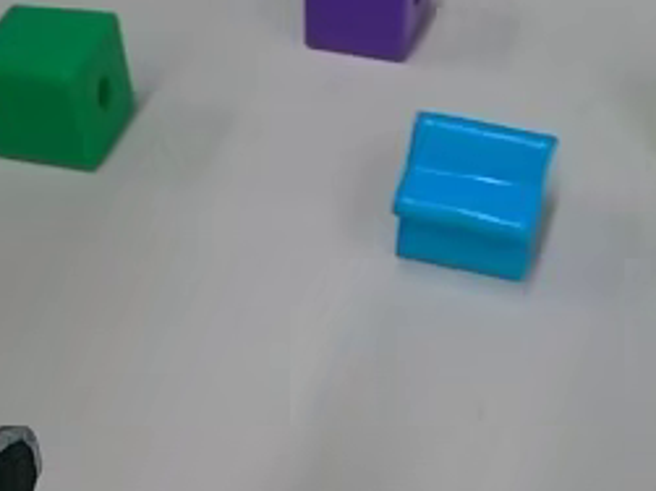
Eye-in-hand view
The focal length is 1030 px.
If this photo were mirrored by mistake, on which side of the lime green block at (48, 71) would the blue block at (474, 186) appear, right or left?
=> left
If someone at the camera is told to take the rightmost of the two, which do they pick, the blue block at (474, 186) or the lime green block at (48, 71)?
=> the blue block
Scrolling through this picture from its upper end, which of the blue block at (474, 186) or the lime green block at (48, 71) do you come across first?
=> the lime green block
